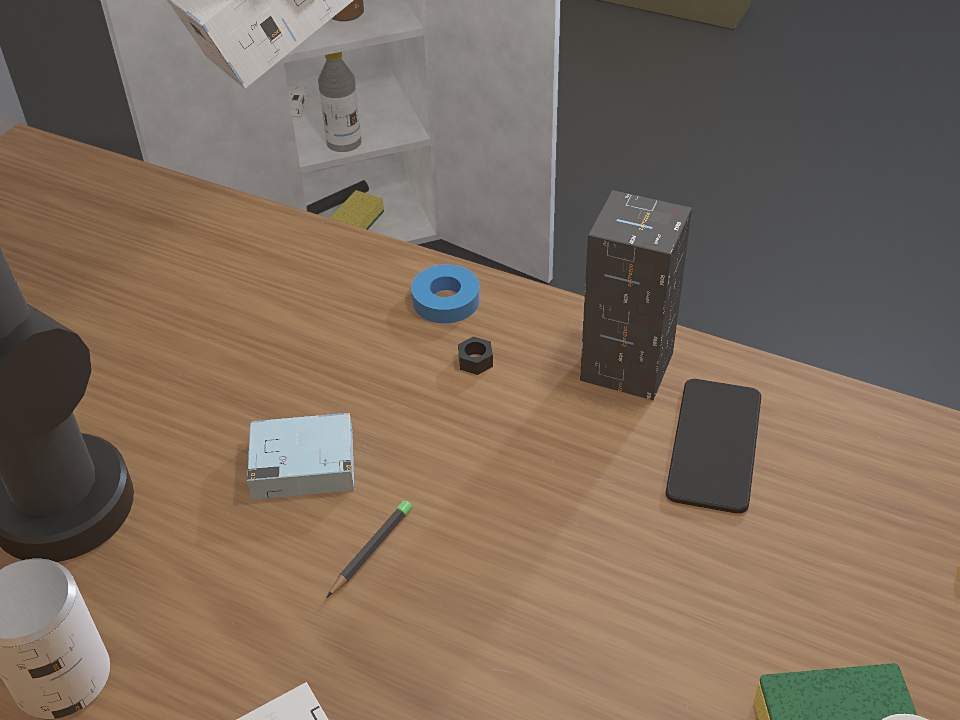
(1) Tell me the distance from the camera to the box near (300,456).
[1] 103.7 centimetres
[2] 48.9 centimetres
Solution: 1
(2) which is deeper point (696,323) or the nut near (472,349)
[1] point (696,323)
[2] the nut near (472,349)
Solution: 1
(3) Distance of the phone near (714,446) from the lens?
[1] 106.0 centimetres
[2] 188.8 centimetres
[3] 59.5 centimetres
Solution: 1
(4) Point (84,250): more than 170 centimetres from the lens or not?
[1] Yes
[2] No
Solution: 2
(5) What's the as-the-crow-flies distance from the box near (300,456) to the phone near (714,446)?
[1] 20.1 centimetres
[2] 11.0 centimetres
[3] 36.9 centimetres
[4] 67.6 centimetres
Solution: 3
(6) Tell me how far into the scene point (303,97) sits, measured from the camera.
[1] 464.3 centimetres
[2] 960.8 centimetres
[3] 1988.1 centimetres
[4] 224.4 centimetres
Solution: 4
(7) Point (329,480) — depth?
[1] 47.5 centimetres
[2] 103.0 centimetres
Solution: 2
